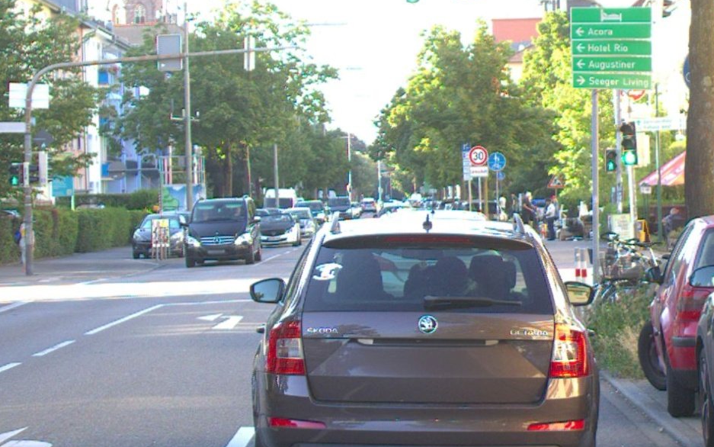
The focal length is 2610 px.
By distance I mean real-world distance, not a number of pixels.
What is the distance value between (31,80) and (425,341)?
6459 centimetres

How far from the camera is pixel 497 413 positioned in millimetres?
12042

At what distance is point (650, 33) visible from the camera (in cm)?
3215

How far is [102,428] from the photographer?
58.2 feet

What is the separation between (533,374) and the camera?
39.6 ft

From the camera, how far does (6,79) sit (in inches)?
2904

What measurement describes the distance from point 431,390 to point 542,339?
0.57 metres

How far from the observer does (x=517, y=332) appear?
12047mm

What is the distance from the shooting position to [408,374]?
12.1 m

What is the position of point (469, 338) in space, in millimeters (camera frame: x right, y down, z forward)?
(521, 526, 12037)

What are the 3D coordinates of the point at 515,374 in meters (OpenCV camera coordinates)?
(0.73, 0.70, 12.07)

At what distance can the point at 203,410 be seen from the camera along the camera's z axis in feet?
63.2

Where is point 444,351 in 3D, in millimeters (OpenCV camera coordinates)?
(404, 584, 12041)

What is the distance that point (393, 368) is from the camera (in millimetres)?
11829
